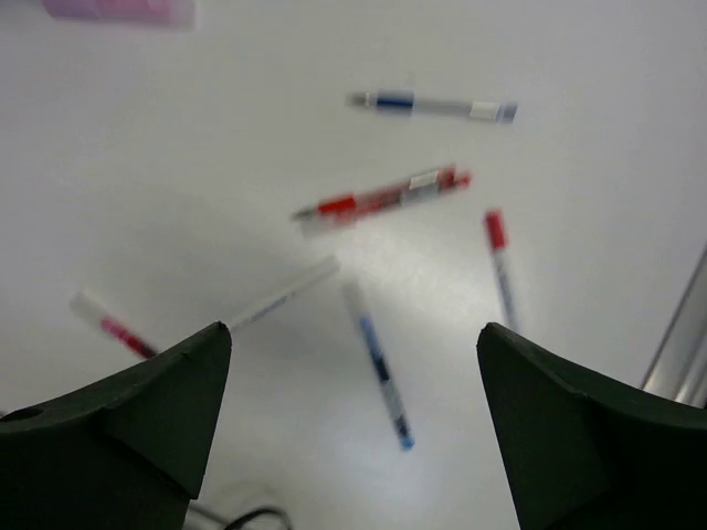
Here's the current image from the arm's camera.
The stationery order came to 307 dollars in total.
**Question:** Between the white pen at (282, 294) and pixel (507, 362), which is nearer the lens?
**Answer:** Should be pixel (507, 362).

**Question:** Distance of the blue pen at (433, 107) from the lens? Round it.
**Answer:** Maybe 14 inches.

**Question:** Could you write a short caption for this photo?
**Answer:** A gripper hovers over several pens scattered across a pale surface.

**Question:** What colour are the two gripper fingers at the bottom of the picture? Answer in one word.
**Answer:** Black

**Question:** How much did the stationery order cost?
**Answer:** The stationery order cost 307 dollars.

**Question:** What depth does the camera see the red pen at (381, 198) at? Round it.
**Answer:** The camera is 14 inches from the red pen at (381, 198).

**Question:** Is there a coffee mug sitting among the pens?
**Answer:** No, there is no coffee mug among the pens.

